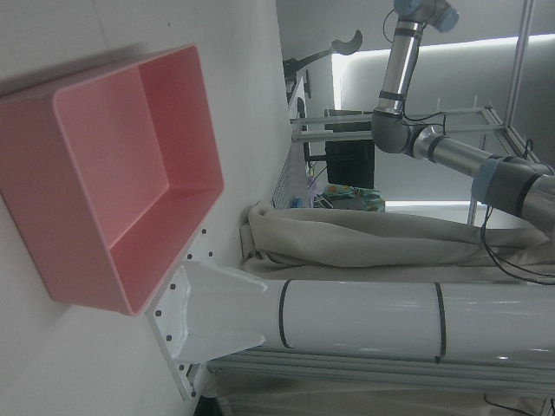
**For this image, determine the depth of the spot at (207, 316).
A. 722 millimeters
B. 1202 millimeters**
A

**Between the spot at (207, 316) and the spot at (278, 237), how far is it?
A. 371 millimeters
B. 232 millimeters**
A

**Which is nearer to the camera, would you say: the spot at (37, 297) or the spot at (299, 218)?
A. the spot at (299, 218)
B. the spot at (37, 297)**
B

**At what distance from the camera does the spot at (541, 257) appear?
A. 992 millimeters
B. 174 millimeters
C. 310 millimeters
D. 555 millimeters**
A

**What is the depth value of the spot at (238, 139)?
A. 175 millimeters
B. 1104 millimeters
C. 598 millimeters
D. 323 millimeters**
B

